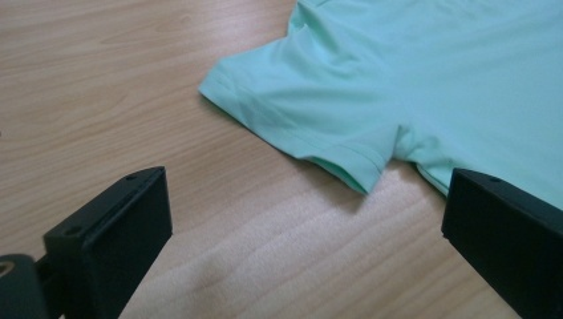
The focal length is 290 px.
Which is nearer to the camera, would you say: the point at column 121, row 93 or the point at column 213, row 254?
point at column 213, row 254
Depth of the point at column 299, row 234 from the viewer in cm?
13.5
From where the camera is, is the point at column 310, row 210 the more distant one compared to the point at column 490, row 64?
no
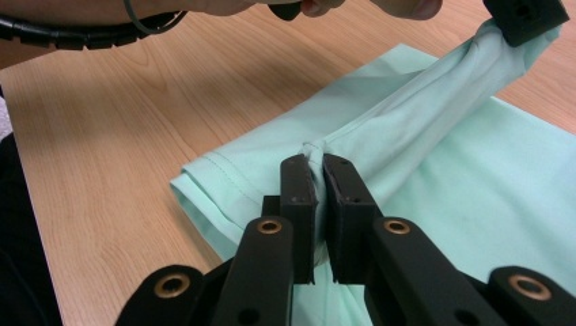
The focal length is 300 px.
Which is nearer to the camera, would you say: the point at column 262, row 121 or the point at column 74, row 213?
point at column 74, row 213
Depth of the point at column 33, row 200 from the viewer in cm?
16.9
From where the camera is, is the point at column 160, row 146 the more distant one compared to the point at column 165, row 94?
no
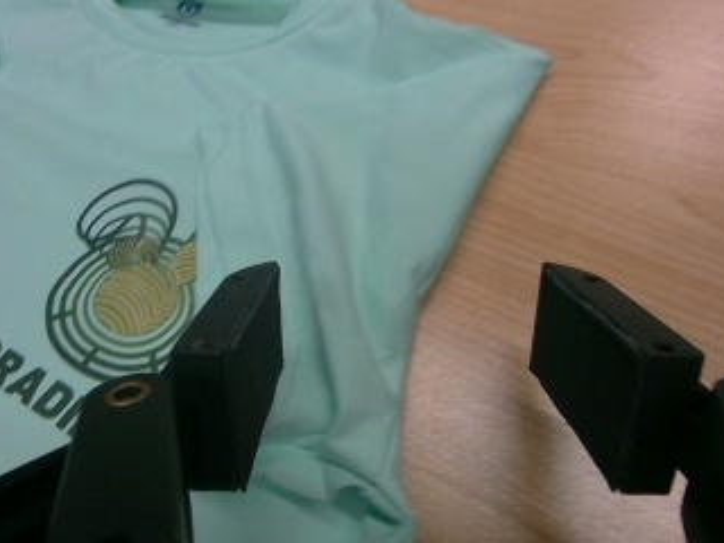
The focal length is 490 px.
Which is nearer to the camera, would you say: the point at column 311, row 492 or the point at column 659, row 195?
point at column 311, row 492
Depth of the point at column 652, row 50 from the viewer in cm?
16.8
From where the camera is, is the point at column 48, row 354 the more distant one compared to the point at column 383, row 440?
yes
